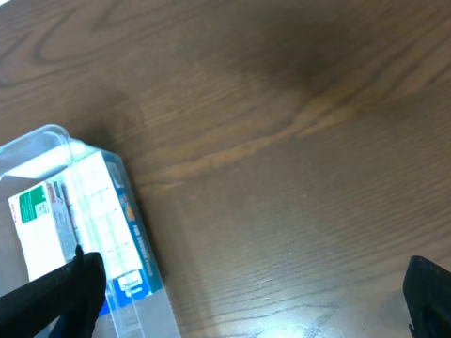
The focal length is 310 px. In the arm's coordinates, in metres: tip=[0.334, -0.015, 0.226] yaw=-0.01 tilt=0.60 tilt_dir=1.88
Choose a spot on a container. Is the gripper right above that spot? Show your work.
Container: at (44, 151)
Spot straight below the gripper: (299, 231)
Offset right in the picture ≈ -0.245 m
Offset up in the picture ≈ 0.077 m
Picture right, in the arm's axes = (cos(yaw), sin(yaw)) = (cos(-0.01), sin(-0.01)) = (1.000, -0.010)
Picture up, in the arm's axes = (-sin(yaw), cos(yaw)) = (0.010, 1.000)
Move = offset right * picture right + offset up * picture up = -0.245 * (1.000, -0.010) + 0.077 * (0.010, 1.000) = (-0.244, 0.079) m
Goal = tip + move = (0.334, -0.015) + (-0.244, 0.079) = (0.090, 0.064) m
Length of the move = sqrt((-0.244)^2 + 0.079^2) = 0.256 m
Lined up (within 0.02 m)? 0.256 >= 0.02, so no
